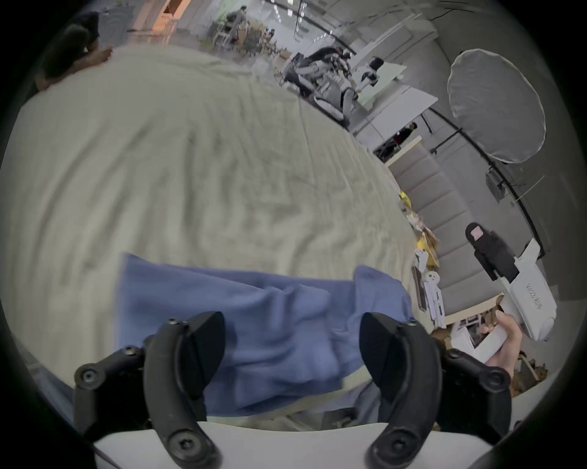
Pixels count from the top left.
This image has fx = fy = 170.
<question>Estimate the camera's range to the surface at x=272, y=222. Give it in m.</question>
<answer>0.241 metres</answer>
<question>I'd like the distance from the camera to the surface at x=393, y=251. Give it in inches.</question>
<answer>18.7 inches</answer>
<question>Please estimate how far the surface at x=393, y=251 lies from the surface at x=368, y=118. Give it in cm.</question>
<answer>370.6 centimetres</answer>
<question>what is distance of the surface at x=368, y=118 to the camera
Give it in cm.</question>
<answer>290.3 centimetres</answer>
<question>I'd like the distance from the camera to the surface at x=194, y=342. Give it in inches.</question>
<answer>2.5 inches</answer>
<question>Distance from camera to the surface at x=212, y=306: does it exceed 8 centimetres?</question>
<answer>yes</answer>
